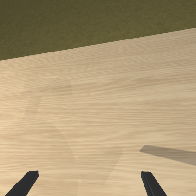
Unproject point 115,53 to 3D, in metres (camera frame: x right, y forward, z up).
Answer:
(0.033, 0.263, 0.080)

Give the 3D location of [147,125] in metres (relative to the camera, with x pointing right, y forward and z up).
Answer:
(0.058, 0.166, -0.032)

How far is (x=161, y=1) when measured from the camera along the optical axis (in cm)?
171.1

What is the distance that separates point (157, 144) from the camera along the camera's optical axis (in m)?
0.151

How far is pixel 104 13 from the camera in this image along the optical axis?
185.9 cm

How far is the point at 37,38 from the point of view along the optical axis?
187.0 centimetres

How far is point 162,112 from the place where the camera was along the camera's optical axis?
6.72 inches

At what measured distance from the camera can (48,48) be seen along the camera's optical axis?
164.7cm

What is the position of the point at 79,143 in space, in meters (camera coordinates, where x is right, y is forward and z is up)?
(-0.022, 0.173, -0.055)

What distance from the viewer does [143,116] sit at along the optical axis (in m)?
0.174

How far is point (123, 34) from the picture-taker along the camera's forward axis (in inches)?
57.57

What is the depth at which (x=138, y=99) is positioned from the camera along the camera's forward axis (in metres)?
0.191

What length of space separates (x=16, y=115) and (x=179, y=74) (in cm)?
25.1
